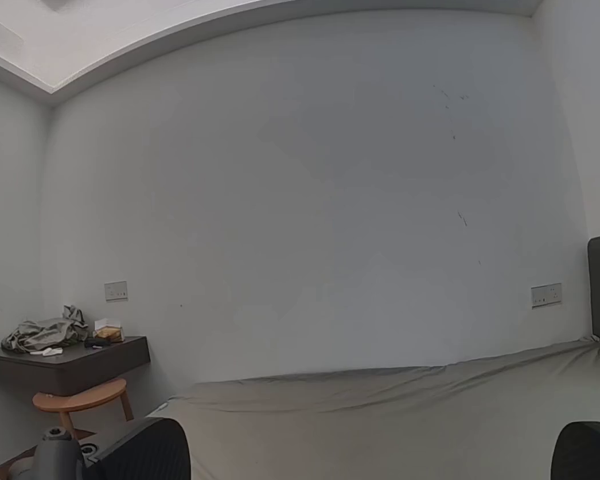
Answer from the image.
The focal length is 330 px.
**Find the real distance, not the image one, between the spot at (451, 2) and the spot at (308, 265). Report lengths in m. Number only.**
1.60

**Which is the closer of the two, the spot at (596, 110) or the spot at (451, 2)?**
spot at (596, 110)

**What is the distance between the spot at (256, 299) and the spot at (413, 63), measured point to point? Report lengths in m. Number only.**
1.37

